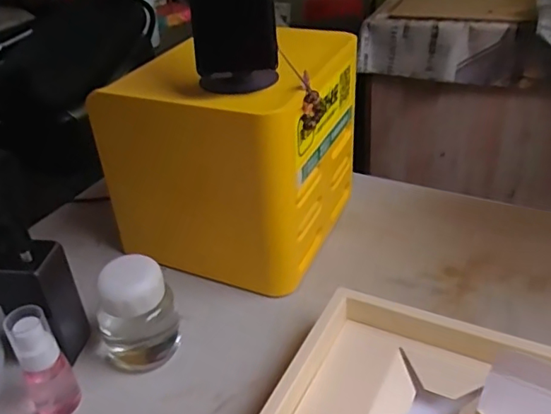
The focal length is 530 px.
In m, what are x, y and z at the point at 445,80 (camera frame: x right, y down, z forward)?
(0.516, -0.384, 1.621)

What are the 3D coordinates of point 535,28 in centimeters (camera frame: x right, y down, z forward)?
(70.5, -48.3, 145.4)

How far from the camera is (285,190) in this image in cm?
54.9

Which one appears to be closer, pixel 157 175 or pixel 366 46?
pixel 157 175

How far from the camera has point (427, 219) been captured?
0.71 m

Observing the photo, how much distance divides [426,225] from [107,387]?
0.44 meters

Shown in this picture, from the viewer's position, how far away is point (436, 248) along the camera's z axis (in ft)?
2.16

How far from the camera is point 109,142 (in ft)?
1.90

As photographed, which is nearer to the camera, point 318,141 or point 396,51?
point 318,141

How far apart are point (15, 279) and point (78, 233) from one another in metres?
0.24

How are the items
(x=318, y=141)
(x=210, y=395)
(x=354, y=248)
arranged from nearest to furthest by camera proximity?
(x=210, y=395), (x=318, y=141), (x=354, y=248)

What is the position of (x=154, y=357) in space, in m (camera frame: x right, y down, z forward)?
(-0.123, 0.152, 0.532)

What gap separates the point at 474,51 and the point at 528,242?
1026 mm

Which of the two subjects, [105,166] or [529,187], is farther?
[529,187]

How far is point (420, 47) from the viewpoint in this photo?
160.5 centimetres

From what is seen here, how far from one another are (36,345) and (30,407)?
3.53 inches

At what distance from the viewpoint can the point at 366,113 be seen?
5.929 ft

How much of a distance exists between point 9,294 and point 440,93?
1.48m

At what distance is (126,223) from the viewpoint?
0.63m

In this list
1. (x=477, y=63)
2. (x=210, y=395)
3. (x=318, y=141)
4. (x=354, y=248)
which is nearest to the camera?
(x=210, y=395)

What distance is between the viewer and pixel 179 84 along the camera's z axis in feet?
1.83

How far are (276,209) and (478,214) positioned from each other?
0.30m

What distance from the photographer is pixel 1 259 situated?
463 mm
